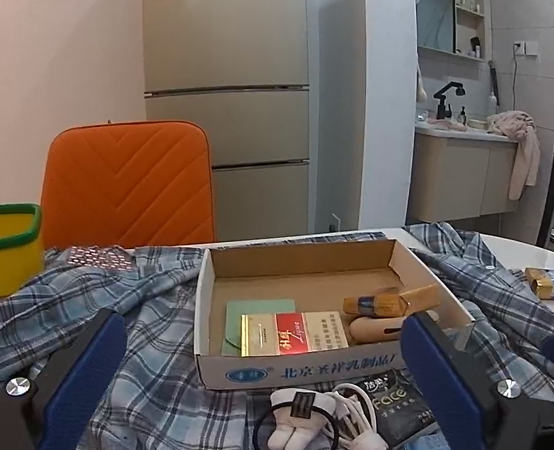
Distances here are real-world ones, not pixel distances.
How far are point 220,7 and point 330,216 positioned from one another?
1.049 meters

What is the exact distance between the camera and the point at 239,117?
3.410 ft

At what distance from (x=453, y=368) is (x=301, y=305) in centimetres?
29.4

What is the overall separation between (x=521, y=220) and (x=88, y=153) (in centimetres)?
217.4

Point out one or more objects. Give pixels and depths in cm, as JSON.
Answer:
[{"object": "blue plaid shirt", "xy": [159, 290], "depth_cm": 37.6}, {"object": "black packet", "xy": [406, 410], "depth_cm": 20.9}]

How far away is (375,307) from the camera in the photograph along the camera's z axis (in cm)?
30.2

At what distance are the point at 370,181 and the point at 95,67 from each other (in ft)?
4.119

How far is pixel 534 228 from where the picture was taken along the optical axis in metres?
1.664

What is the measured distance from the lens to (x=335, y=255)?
0.427m

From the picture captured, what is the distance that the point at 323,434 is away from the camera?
0.704ft

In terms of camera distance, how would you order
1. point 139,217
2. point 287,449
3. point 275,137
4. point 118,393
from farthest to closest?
point 275,137, point 139,217, point 118,393, point 287,449

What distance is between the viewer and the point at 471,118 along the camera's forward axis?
72.20 inches

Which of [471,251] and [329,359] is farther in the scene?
[471,251]

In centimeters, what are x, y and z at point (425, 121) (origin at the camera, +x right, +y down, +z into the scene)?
(74.2, -50.8, 158.4)

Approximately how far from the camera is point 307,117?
1099 mm

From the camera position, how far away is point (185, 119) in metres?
0.998

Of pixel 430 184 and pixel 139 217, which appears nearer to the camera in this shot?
pixel 139 217

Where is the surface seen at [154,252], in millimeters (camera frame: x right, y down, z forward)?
(-170, 39, 468)
